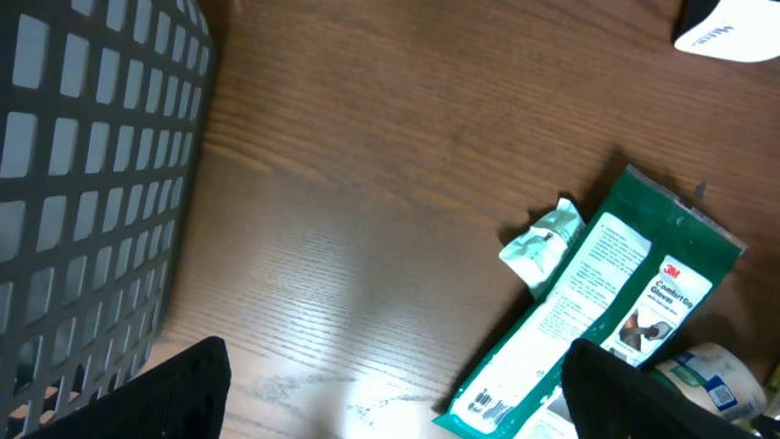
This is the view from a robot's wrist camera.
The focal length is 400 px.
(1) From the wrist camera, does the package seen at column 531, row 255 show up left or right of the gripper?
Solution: right
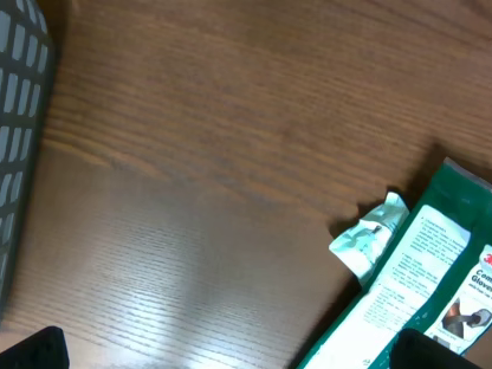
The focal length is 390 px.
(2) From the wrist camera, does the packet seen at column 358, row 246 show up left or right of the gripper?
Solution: right
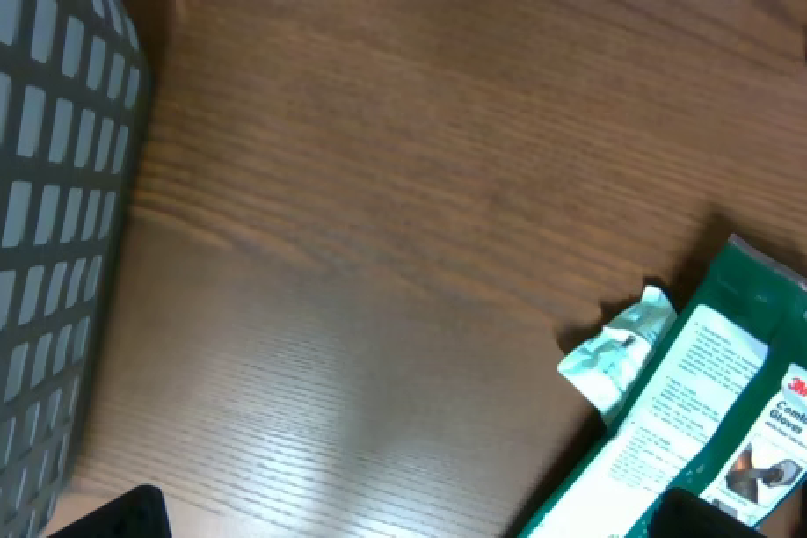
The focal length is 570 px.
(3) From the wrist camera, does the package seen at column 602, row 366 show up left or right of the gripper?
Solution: right
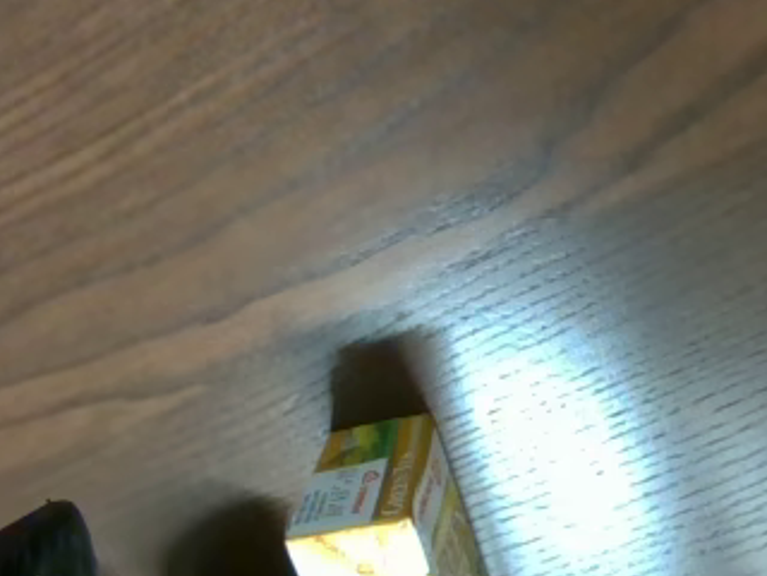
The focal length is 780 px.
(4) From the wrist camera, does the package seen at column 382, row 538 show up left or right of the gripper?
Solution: left
